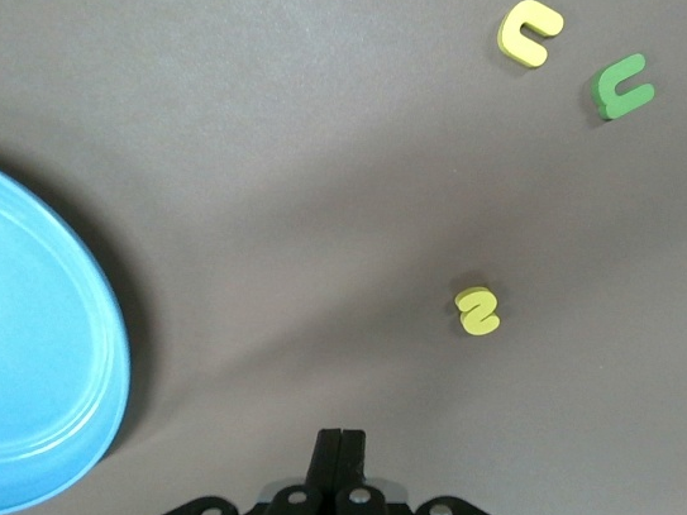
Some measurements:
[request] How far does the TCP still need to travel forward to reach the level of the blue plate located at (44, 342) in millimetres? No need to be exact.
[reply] 81
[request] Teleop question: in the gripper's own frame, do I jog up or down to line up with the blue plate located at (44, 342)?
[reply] up
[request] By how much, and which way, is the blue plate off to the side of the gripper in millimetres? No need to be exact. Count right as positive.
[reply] -153
